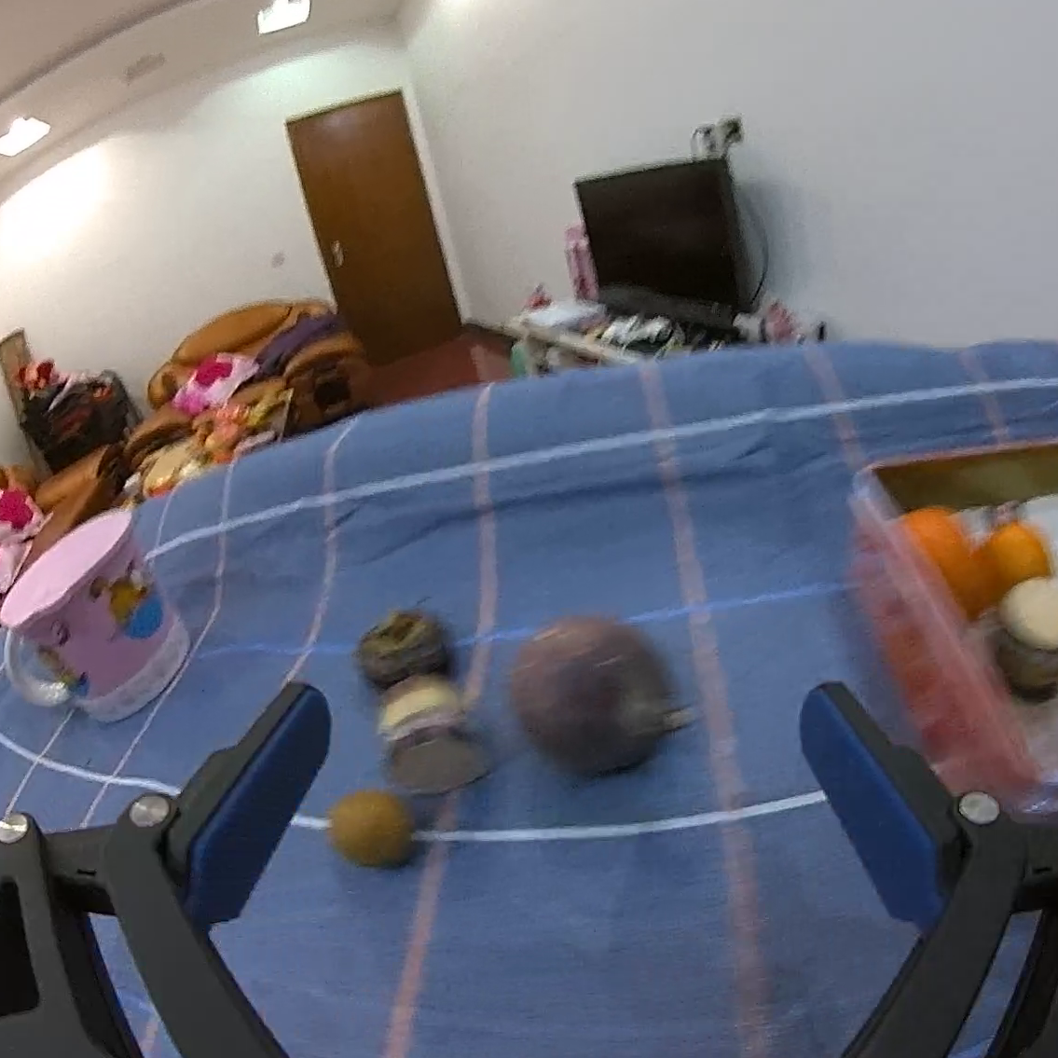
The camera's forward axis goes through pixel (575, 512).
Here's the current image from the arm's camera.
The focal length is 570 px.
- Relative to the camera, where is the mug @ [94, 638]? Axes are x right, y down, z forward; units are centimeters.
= (-23.4, 5.6, 21.1)
